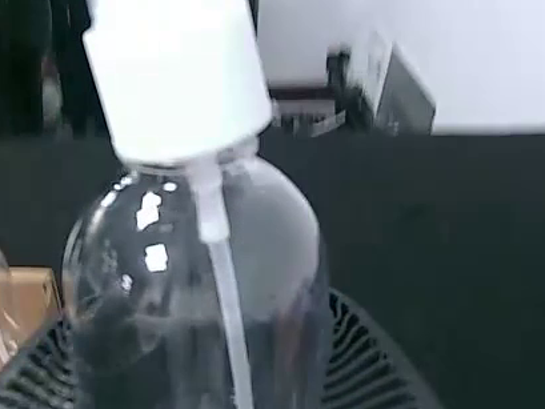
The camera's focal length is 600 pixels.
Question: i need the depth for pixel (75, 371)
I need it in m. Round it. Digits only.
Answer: 0.10

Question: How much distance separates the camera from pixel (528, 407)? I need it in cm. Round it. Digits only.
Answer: 27

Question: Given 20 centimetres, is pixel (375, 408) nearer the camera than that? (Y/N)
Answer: Y

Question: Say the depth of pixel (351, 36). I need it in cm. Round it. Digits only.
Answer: 152

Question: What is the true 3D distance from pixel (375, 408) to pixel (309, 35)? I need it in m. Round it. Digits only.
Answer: 1.50

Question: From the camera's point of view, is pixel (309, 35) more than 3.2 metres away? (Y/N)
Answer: N

